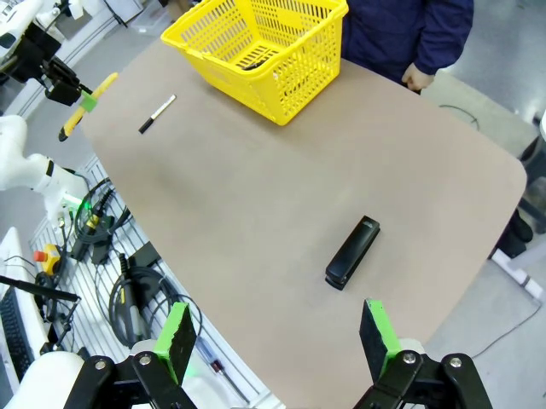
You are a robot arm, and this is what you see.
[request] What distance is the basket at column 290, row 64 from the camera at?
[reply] 487 millimetres
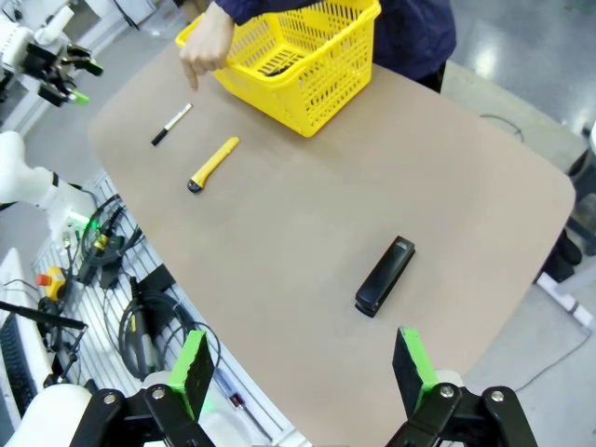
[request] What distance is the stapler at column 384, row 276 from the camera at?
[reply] 438 millimetres
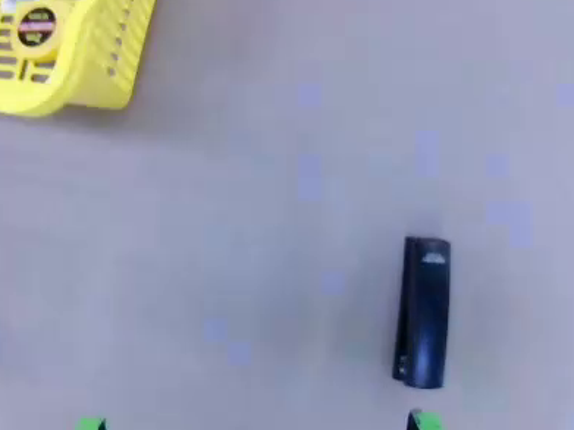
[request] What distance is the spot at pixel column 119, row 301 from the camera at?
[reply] 466 millimetres
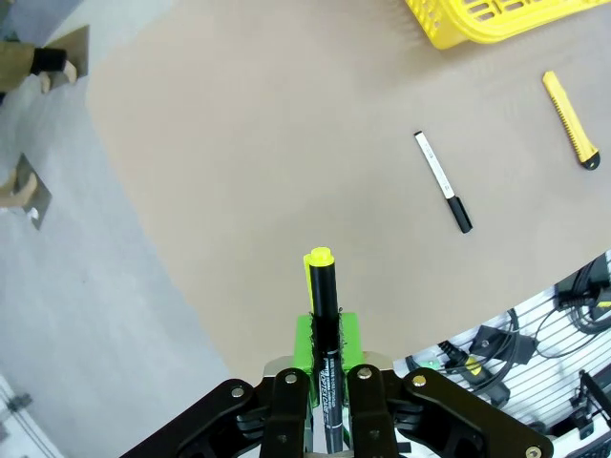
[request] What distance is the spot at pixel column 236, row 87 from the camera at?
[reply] 400 millimetres
